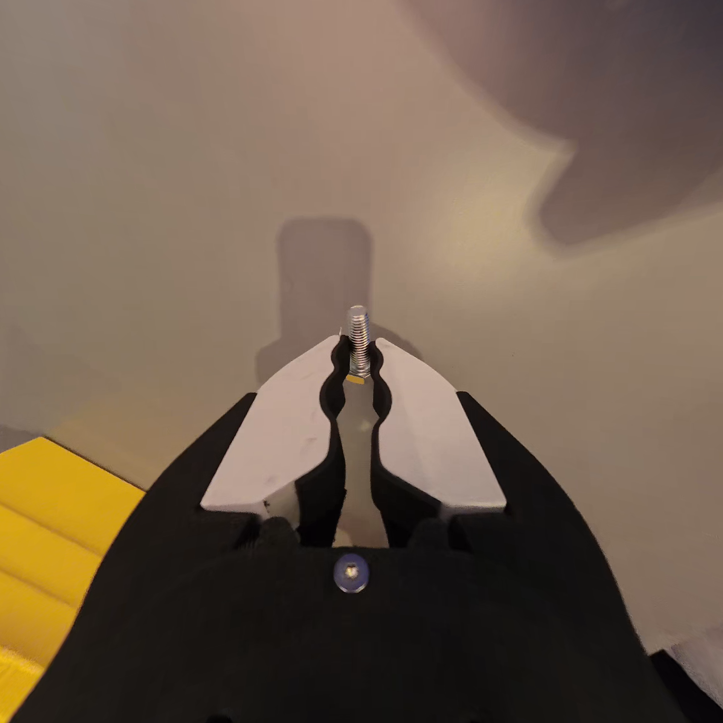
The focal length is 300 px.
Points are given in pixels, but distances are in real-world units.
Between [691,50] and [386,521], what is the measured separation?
0.272 metres

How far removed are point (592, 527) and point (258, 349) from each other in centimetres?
23.9

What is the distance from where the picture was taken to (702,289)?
0.141 meters

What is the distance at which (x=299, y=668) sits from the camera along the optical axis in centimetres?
4.1

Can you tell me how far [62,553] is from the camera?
17.8 cm

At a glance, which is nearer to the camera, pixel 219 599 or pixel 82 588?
pixel 219 599

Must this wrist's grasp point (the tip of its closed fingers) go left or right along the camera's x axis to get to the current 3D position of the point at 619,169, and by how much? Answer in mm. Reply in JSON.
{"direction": "right", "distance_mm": 111}

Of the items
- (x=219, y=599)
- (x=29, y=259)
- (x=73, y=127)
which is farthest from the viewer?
(x=29, y=259)

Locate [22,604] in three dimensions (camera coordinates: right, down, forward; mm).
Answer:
(-170, 122, 153)

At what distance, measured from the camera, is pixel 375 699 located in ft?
0.125

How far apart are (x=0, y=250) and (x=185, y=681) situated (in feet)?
0.859

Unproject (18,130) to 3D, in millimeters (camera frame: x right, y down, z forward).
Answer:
(-177, -119, 156)

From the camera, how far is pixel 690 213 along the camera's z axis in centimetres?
13.2

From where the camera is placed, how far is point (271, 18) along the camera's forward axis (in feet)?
0.420

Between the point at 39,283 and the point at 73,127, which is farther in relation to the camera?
the point at 39,283

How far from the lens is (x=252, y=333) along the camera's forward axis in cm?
17.9

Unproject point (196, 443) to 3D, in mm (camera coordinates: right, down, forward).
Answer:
(-42, 21, 78)

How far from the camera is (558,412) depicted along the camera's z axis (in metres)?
0.171

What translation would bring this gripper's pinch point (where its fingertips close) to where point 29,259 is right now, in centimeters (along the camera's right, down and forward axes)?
(-19.8, -5.2, 3.7)

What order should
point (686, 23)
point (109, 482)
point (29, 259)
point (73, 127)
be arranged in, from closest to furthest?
point (686, 23) < point (73, 127) < point (29, 259) < point (109, 482)

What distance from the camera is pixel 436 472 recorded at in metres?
0.071

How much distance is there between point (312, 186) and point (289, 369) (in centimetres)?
9.8

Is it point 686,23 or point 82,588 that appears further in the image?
point 82,588

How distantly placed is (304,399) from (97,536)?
208mm

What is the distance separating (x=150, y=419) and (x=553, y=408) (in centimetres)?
25.9

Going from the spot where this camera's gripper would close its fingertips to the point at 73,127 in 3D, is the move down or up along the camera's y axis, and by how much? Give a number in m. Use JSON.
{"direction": "up", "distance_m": 0.108}

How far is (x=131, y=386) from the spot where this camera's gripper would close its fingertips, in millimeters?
167
